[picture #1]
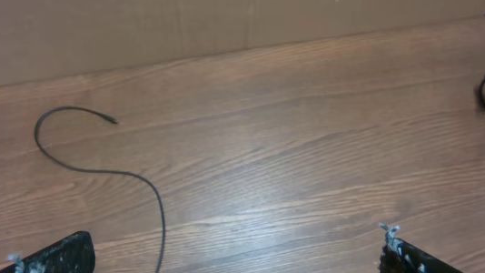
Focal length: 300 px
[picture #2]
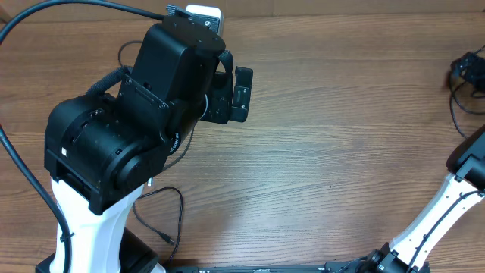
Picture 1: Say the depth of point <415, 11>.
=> It's about 73.9 centimeters away.
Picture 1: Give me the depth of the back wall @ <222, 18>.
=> Somewhere near 62.6 centimeters.
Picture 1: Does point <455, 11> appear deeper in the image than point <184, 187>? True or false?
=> true
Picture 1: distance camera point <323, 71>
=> It's 70.4 centimeters away.
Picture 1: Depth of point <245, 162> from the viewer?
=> Maybe 59.4 centimeters.
